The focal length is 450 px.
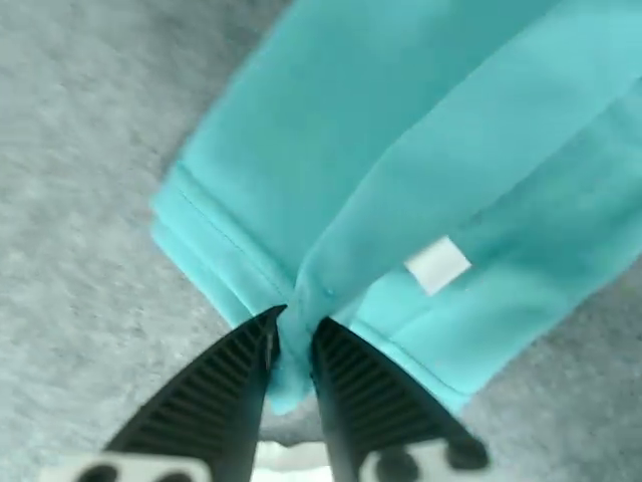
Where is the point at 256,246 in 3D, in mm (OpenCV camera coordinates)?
(-25, 2, 178)

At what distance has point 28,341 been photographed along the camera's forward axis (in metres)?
0.215

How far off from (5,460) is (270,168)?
0.725ft

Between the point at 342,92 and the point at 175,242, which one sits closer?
the point at 342,92

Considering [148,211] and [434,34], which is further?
[148,211]

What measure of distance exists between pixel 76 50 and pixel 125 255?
83mm

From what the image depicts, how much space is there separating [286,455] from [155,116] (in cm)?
16.7

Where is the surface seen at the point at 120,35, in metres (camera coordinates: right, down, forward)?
(-0.075, -0.078, 0.171)

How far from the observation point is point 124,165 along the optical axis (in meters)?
0.186

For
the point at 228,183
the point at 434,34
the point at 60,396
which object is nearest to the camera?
the point at 434,34

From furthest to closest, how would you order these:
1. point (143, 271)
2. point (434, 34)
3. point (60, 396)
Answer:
point (60, 396)
point (143, 271)
point (434, 34)

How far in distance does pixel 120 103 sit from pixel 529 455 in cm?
24.2

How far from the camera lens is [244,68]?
0.169m

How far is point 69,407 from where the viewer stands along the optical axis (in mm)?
226

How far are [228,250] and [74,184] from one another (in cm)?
7.3

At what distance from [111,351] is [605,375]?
22.7 centimetres

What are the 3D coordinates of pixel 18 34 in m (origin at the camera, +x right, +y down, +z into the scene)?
(-0.116, -0.080, 0.173)

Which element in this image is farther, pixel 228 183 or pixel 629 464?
pixel 629 464

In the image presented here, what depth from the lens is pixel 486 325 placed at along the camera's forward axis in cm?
17.4

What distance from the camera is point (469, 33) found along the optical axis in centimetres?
14.9

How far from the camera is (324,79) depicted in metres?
0.159

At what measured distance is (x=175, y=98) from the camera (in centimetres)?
17.7

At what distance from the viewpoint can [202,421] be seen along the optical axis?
8.8 centimetres
